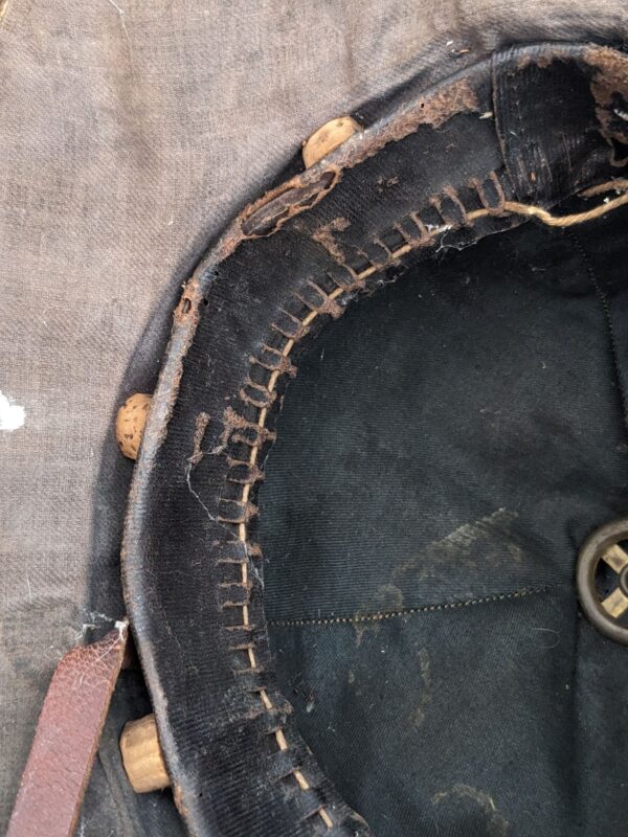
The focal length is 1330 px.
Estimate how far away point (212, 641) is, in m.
0.272
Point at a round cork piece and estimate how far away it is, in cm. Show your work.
Pixel: (143, 755)
Opposite edges: (137, 720), (150, 791)
Apparent span = sqrt((150 - 137)^2 + (791 - 720)^2) = 72 px
Physical span ≈ 1.4 cm
Distance from the camera = focal length * physical span / apparent span = 1330 * 1.4 / 72 = 25.9 cm
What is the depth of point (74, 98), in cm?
27.5
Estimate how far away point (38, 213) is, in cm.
27.4
